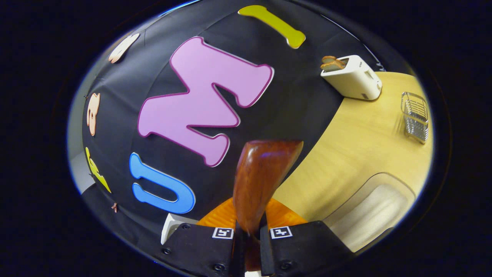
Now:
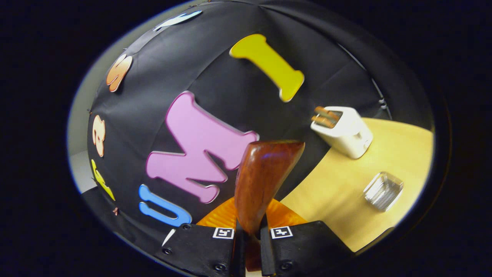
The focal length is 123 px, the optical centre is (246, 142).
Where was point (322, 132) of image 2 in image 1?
[334, 75]
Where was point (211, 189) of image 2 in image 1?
[220, 140]
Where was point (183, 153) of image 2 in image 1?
[186, 90]
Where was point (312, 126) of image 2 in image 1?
[322, 74]
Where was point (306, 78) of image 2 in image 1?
[307, 37]
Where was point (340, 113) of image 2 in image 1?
[346, 59]
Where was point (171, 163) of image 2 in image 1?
[169, 108]
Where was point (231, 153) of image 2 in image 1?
[243, 87]
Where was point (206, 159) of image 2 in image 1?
[213, 94]
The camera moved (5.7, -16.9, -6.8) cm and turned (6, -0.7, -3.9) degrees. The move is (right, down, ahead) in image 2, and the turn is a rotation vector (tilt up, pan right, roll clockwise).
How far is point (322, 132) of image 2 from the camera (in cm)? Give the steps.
Same point in image 1: (334, 75)
Lens distortion: too large to triangulate
Estimated depth ≈ 38.8 cm
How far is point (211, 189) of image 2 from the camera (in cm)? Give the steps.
Same point in image 1: (220, 140)
Lens distortion: too large to triangulate
Estimated depth ≈ 40.8 cm
